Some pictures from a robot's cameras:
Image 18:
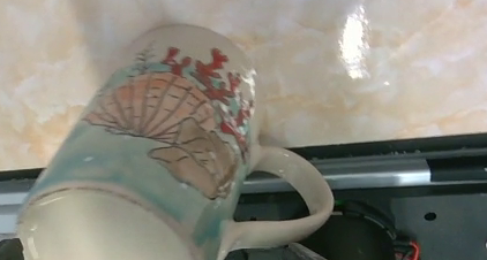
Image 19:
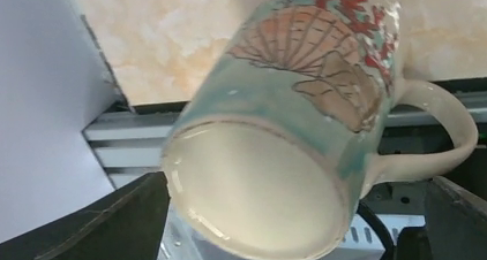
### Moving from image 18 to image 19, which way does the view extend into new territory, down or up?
down

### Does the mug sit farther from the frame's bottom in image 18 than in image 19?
no

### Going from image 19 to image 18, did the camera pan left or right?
right

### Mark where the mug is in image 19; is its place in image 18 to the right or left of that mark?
left

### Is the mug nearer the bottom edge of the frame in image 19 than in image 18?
no

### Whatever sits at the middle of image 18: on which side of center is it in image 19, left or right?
right

